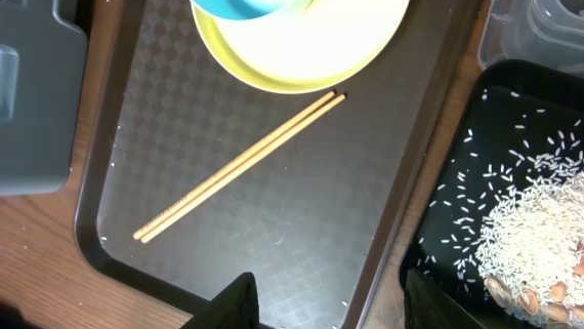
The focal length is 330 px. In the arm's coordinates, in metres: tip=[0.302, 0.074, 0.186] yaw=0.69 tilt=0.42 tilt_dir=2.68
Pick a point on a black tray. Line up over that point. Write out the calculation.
Black tray: at (572, 98)
Where the gripper would land: (366, 209)
Error right in the image ≈ 0.146 m
Error up in the image ≈ 0.086 m
Image right, in the arm's axes = (cos(yaw), sin(yaw)) = (cos(0.69), sin(0.69)) = (0.771, 0.637)
Image up, in the arm's axes = (-sin(yaw), cos(yaw)) = (-0.637, 0.771)
Move = error right × image right + error up × image up = 0.146 × (0.771, 0.637) + 0.086 × (-0.637, 0.771) = (0.058, 0.159) m
Goal = tip + move = (0.302, 0.074) + (0.058, 0.159) = (0.360, 0.233) m
Length of the move = √(0.058² + 0.159²) = 0.169 m
Lined up before moving (within 0.02 m)? 0.169 ≥ 0.02, so no
